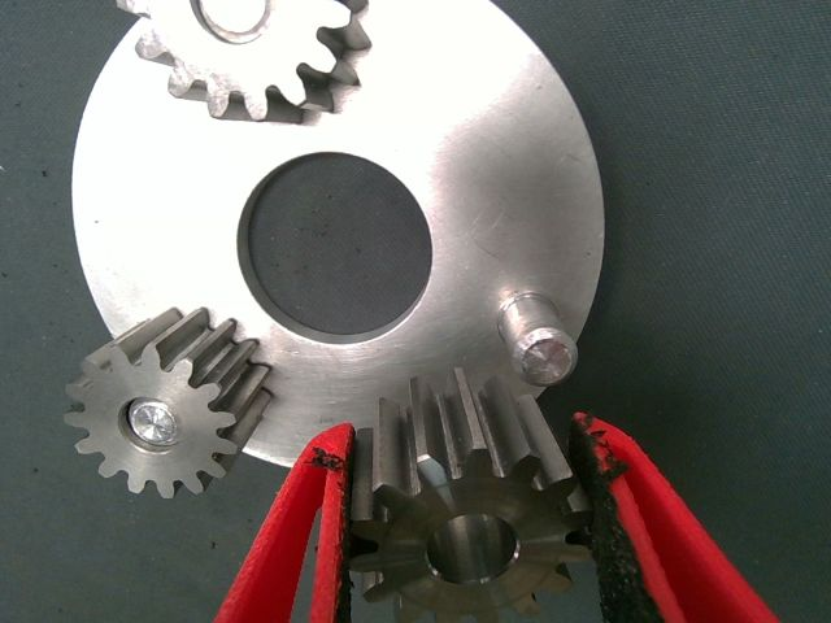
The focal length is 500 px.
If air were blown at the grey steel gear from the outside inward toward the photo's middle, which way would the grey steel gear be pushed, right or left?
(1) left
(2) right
(2) right
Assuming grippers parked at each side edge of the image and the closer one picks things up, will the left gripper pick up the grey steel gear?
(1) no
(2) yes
(2) yes
